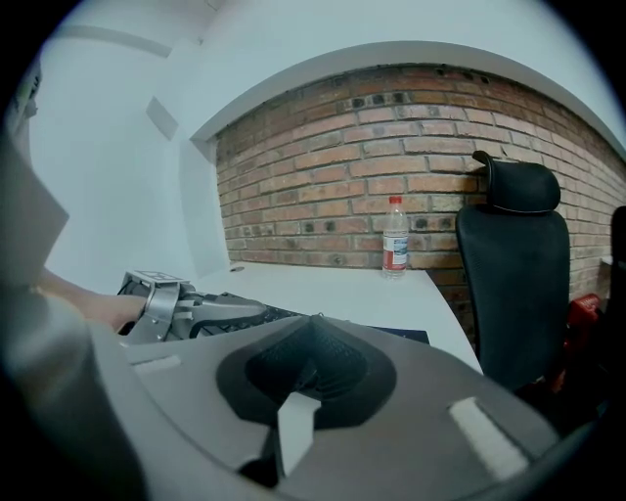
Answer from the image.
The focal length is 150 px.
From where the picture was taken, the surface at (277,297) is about 16 inches away.
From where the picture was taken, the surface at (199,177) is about 27 inches away.
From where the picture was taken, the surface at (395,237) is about 15 inches away.
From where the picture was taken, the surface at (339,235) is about 22 inches away.
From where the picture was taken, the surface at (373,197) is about 19 inches away.
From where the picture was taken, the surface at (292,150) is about 22 inches away.
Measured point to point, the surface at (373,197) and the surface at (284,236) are 16 inches apart.
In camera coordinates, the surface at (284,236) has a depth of 26 inches.
